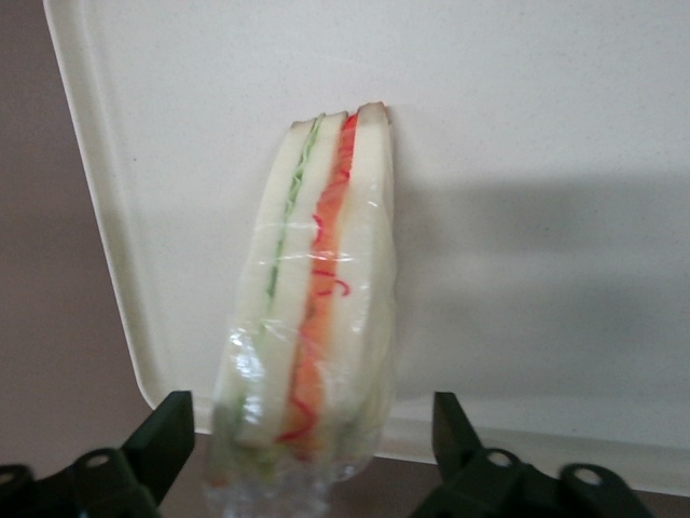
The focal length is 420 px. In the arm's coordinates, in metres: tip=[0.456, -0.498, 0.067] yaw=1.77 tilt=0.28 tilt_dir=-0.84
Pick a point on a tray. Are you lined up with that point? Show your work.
Tray: at (540, 113)
Going straight down, the gripper lands at: (316, 398)
Gap right in the image ≈ 0.081 m
Gap up in the image ≈ 0.106 m
Image right, in the arm's axes = (cos(yaw), sin(yaw)) = (cos(1.77), sin(1.77)) = (-0.198, 0.980)
Image up, in the arm's axes = (-sin(yaw), cos(yaw)) = (-0.980, -0.198)
Move = gap right * image right + gap up * image up = 0.081 * (-0.198, 0.980) + 0.106 * (-0.980, -0.198) = (-0.120, 0.058) m
Goal = tip + move = (0.456, -0.498) + (-0.120, 0.058) = (0.336, -0.440) m
Length of the move = sqrt((-0.120)^2 + 0.058^2) = 0.133 m
Lined up (within 0.02 m)? 0.133 >= 0.02, so no
